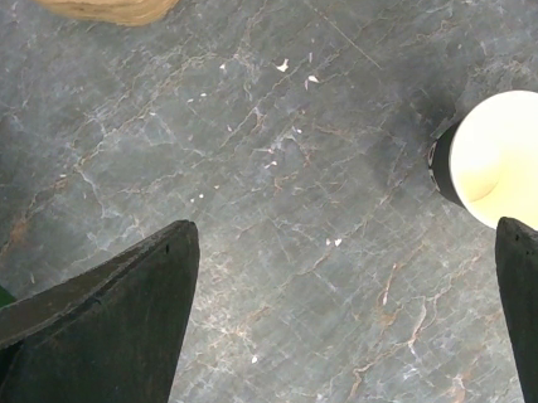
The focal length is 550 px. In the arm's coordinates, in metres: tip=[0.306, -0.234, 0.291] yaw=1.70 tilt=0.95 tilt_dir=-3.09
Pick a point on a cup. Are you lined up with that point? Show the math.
Cup: pixel (508, 159)
Going straight down, the gripper lands at: (308, 207)
Offset right in the image ≈ 0.127 m
Offset up in the image ≈ 0.032 m
Image right, in the arm's axes = (cos(yaw), sin(yaw)) = (cos(1.70), sin(1.70)) = (-0.129, 0.992)
Image up, in the arm's axes = (-sin(yaw), cos(yaw)) = (-0.992, -0.129)
Move = offset right · image right + offset up · image up = 0.127 · (-0.129, 0.992) + 0.032 · (-0.992, -0.129) = (-0.048, 0.122) m
Goal = tip + move = (0.306, -0.234) + (-0.048, 0.122) = (0.258, -0.112) m
Distance to move = √((-0.048)² + 0.122²) = 0.131 m
Lined up (within 0.02 m)? 0.131 ≥ 0.02, so no
